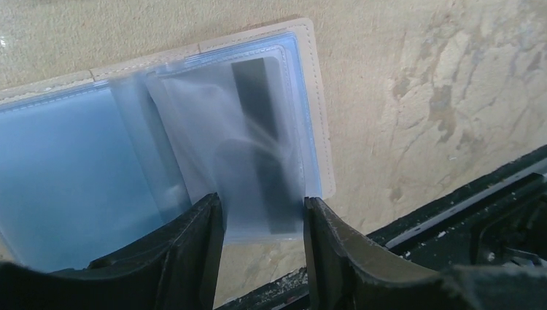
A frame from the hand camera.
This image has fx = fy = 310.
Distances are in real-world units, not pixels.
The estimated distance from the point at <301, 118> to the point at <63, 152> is 0.112 m.
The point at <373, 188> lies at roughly 0.220 m from the camera.
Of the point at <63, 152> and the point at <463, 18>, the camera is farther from the point at <463, 18>.
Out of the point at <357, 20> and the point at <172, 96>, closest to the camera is the point at <172, 96>.
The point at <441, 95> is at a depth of 0.225 m.
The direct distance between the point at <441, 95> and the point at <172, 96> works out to 0.190 m.
